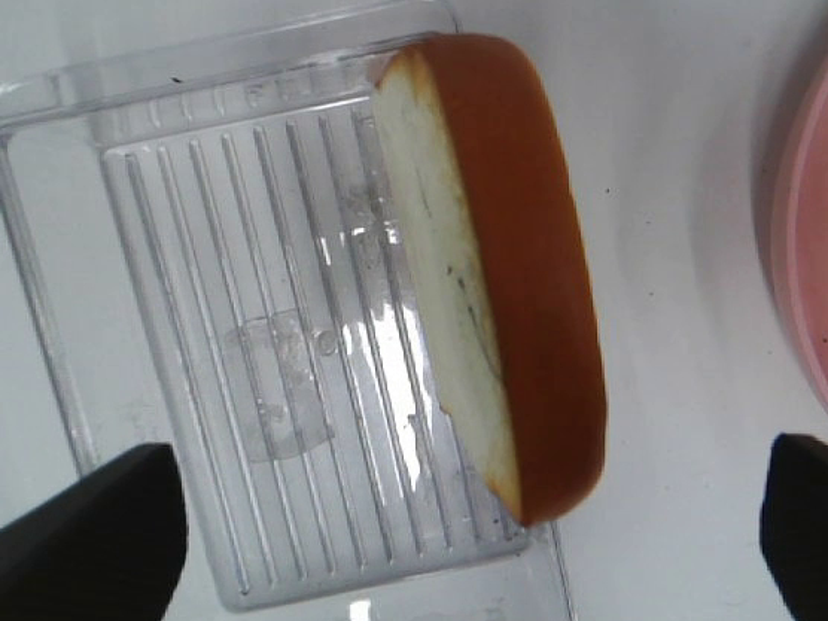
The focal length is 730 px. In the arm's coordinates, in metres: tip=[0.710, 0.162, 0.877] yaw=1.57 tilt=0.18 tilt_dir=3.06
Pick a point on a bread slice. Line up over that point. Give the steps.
Bread slice: pixel (487, 222)
Spot straight below the gripper: (467, 415)
Gap right in the picture ~ 0.002 m
Gap up in the picture ~ 0.043 m
Picture right, in the arm's axes = (cos(yaw), sin(yaw)) = (cos(1.57), sin(1.57)) = (0.001, 1.000)
Picture up, in the arm's axes = (-sin(yaw), cos(yaw)) = (-1.000, 0.001)
Move = gap right * picture right + gap up * picture up = 0.002 * (0.001, 1.000) + 0.043 * (-1.000, 0.001) = (-0.043, 0.002) m
Goal = tip + move = (0.710, 0.162) + (-0.043, 0.002) = (0.667, 0.164) m
Length of the move = sqrt((-0.043)**2 + 0.002**2) = 0.043 m
Lined up to begin with (within 0.02 m)? 0.043 >= 0.02, so no
